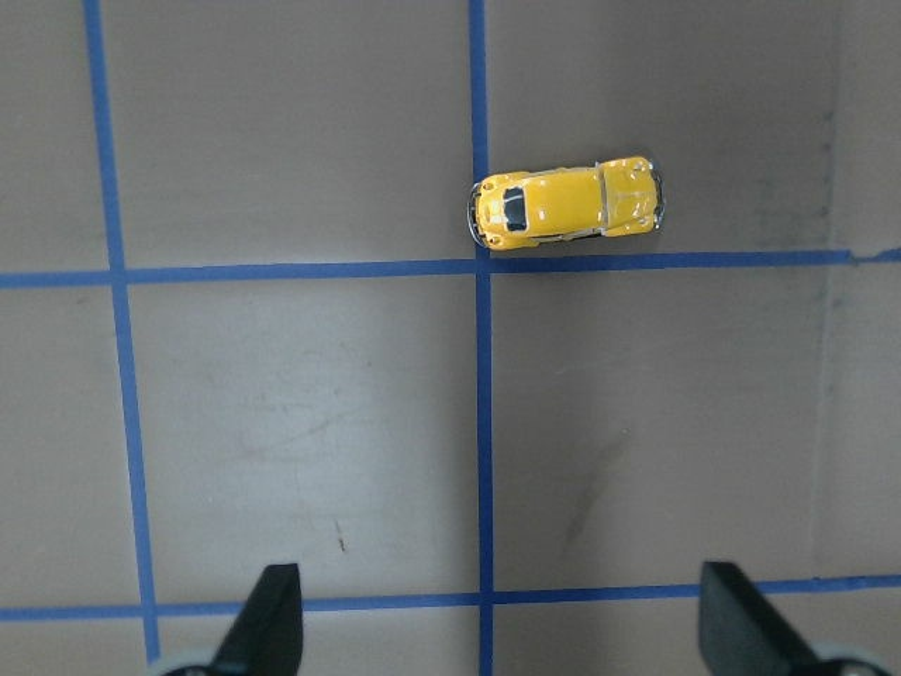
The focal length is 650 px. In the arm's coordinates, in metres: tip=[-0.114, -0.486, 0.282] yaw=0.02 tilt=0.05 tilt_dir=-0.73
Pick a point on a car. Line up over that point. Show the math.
Car: pixel (611, 197)
Going straight down, the gripper lands at: (457, 365)
Error right in the picture ≈ 0.094 m
Error up in the picture ≈ 0.110 m
Picture right, in the arm's axes = (cos(yaw), sin(yaw)) = (cos(0.02), sin(0.02)) = (1.000, 0.020)
Picture up, in the arm's axes = (-sin(yaw), cos(yaw)) = (-0.020, 1.000)
Move = error right × picture right + error up × picture up = 0.094 × (1.000, 0.020) + 0.110 × (-0.020, 1.000) = (0.092, 0.112) m
Target = tip + move = (-0.114, -0.486) + (0.092, 0.112) = (-0.022, -0.374) m
Distance to move = √(0.092² + 0.112²) = 0.145 m
Lined up to begin with (within 0.02 m)? 0.145 ≥ 0.02, so no
